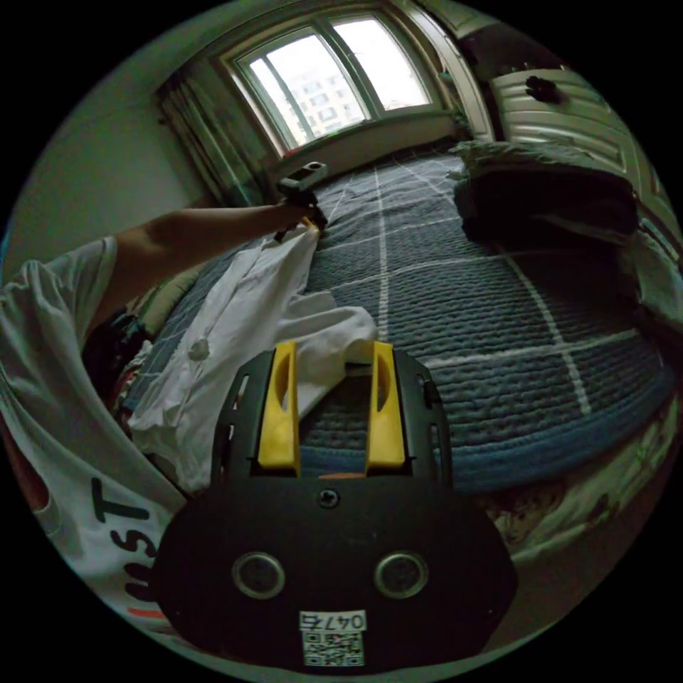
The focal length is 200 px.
The point at (501, 367) sits 198 millimeters from the camera.
A straight line from the point at (502, 417) to the point at (266, 253) would be 953 millimeters long.
The point at (502, 417) is at a depth of 166 millimeters.
